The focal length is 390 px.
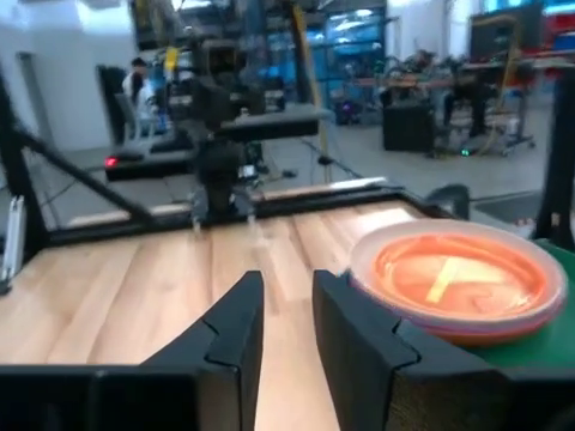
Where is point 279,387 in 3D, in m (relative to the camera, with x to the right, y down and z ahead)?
(-0.008, 0.156, 0.351)

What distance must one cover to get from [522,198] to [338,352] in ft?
11.222

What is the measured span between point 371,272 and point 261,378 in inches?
6.23

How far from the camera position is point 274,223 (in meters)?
0.747

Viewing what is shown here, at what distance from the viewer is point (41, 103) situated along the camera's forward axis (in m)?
4.624

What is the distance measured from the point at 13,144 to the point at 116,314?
404 millimetres

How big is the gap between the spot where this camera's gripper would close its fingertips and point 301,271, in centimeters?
45.3

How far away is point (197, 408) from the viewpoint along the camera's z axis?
0.038 meters

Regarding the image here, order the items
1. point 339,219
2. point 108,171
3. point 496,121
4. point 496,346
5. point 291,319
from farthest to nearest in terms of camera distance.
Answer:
point 496,121 > point 108,171 > point 339,219 > point 291,319 > point 496,346

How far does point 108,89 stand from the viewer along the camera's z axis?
470.8cm

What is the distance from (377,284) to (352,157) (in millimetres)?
4419

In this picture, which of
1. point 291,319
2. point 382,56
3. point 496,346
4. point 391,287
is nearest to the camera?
point 496,346

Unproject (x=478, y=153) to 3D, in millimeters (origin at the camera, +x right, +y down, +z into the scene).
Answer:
(2056, -667, 4353)

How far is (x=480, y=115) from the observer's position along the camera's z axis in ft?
14.291

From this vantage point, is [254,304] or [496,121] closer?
[254,304]

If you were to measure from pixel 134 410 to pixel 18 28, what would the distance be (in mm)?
5801

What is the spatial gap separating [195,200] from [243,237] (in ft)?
0.550

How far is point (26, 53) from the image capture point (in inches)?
174.32

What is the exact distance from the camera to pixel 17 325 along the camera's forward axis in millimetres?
470

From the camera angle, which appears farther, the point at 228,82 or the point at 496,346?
the point at 228,82

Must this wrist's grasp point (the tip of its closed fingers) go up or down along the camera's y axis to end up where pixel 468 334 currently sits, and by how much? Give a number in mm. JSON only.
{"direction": "down", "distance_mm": 77}

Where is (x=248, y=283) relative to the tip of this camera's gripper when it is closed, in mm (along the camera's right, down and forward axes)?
(-12, -3, -16)

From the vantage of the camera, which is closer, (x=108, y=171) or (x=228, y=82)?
(x=228, y=82)

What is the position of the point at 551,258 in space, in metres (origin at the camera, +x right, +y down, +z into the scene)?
(0.260, 0.042, 0.401)

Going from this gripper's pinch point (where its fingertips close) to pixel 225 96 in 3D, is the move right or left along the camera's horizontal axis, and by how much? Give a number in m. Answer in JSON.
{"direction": "left", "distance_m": 0.088}

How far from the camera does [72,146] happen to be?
482.6cm

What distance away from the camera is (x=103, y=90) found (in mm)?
4693
